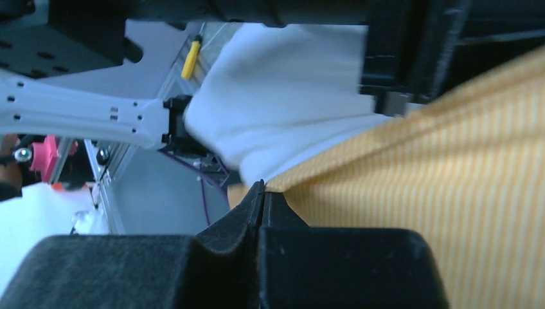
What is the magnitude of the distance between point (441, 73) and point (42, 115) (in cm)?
36.8

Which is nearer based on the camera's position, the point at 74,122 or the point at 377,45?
the point at 377,45

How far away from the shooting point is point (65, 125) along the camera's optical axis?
0.310m

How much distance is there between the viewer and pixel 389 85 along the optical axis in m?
0.092

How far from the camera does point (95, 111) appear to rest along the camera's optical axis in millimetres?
330

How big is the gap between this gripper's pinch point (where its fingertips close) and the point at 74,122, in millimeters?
286

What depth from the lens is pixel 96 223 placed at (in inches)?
34.69

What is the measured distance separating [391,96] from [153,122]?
34.3 centimetres

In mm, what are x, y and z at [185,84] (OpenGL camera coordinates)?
(-211, 158, -637)

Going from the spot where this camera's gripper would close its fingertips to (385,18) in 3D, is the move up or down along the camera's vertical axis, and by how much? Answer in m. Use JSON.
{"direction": "up", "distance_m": 0.060}

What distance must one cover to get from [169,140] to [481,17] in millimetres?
361

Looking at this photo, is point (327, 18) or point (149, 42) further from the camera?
point (149, 42)

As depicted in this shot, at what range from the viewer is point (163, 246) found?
0.032 metres

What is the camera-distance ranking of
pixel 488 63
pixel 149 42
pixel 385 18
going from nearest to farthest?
1. pixel 385 18
2. pixel 488 63
3. pixel 149 42

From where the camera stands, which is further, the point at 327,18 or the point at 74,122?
the point at 74,122

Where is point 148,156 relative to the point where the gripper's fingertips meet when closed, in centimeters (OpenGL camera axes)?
(-32.0, 1.0, -55.2)

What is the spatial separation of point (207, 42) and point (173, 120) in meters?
0.280

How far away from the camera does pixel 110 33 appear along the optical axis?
12.7 centimetres

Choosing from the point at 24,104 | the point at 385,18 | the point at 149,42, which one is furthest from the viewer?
the point at 149,42

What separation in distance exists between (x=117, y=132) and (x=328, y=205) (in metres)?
0.314

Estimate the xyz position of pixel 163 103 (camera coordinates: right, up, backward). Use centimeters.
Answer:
(-15.9, 6.9, -38.8)

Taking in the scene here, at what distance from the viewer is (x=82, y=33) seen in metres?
0.117

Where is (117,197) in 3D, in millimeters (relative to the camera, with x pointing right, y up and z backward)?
(-461, -128, -796)

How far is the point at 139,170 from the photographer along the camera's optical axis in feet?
2.388

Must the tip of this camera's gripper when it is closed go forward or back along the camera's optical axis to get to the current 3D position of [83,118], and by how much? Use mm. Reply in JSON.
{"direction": "forward", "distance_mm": 171}

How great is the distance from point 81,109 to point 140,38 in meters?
0.337

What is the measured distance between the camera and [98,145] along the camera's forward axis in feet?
2.644
